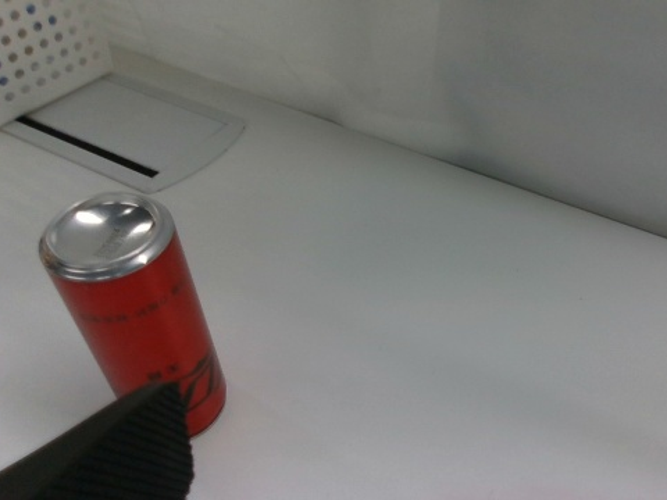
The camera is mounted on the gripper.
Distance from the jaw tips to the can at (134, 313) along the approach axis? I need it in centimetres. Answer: 15.5 cm.
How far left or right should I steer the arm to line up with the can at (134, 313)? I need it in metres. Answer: 0.140 m left.
